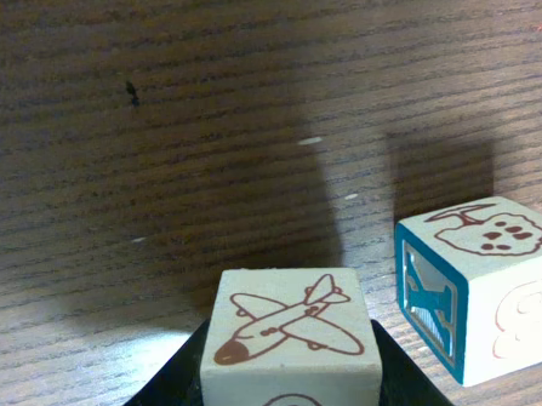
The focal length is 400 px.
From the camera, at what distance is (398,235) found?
100 millimetres

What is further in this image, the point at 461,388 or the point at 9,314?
the point at 461,388

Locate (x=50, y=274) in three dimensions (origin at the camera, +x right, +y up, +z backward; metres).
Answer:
(-0.049, -0.016, -0.089)

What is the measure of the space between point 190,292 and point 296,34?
0.064 m

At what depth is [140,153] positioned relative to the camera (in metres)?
0.084

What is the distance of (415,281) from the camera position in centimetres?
9.5

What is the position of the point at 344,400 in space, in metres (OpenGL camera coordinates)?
(0.013, -0.034, -0.068)

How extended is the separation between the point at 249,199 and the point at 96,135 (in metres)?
0.035

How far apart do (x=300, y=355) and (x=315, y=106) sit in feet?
0.171

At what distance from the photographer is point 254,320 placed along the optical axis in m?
0.076

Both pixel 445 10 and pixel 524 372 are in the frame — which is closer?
pixel 445 10

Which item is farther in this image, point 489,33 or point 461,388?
point 461,388

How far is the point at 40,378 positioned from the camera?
9.7 centimetres

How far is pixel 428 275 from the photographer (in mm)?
88

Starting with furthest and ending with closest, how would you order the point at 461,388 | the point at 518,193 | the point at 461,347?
the point at 461,388 > the point at 518,193 > the point at 461,347

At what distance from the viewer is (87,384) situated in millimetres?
101

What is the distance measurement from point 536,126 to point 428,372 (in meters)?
0.081

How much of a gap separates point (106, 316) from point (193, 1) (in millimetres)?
73

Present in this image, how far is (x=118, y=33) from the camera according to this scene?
76 millimetres

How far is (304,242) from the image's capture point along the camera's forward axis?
9.8 centimetres

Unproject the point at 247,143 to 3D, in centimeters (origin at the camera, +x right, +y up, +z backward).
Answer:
(-0.5, 1.3, -8.7)

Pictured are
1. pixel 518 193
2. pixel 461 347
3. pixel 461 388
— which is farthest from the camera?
pixel 461 388
